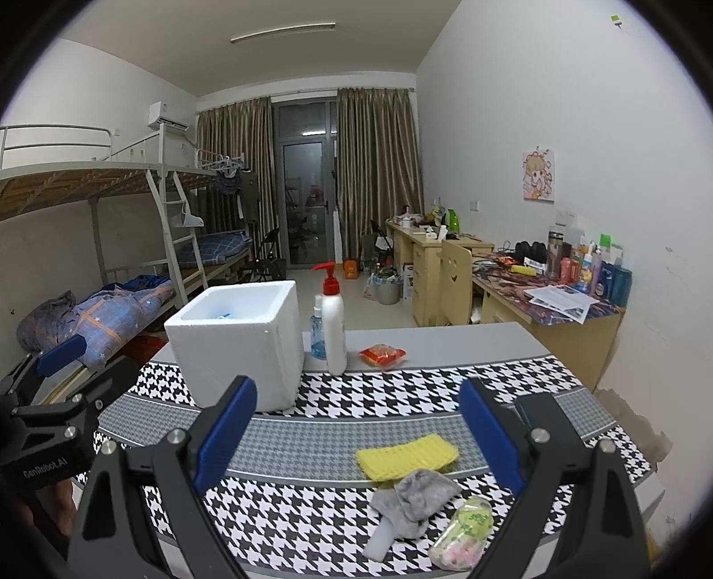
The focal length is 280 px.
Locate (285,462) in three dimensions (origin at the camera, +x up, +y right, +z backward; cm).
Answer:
(-20.0, -9.0, -29.8)

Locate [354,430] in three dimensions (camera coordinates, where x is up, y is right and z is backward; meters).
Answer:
(-0.176, -0.003, -0.352)

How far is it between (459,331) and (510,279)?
0.565 m

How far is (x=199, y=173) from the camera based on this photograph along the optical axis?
2.086 meters

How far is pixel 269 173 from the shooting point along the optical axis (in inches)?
132.57

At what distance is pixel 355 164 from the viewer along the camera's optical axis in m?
3.398

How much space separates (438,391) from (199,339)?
1.221 ft

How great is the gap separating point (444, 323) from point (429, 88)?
116.62 inches

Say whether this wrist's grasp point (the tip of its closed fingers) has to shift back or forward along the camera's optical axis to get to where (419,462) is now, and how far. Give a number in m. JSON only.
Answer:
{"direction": "forward", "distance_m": 0.141}

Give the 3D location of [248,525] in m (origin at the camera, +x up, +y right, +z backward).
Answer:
(-0.238, -0.116, -0.205)

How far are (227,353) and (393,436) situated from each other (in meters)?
0.251

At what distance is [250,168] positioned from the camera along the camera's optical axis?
3.305 metres

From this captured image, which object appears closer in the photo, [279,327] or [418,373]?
[279,327]

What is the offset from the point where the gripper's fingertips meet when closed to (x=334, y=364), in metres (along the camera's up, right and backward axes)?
(-0.067, -0.039, -0.337)

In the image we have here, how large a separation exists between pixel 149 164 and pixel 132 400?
179.5cm

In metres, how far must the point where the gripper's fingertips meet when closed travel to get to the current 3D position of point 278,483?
0.243

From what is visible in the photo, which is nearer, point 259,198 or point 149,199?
point 149,199

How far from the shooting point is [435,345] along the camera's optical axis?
0.555m

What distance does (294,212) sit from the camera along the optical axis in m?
3.773

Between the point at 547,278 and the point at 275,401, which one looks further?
the point at 547,278

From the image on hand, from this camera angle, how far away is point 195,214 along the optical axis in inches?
133.55

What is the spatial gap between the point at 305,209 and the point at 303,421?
149.10 inches

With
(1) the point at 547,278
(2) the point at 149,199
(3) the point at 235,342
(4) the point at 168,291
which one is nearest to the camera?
(3) the point at 235,342

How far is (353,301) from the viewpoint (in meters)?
2.807

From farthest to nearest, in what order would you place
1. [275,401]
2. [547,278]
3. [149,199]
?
[149,199] > [547,278] > [275,401]

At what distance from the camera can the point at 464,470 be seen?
0.272 m

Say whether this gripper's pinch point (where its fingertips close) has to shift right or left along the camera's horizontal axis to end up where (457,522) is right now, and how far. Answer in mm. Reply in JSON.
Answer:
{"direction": "right", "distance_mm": 96}
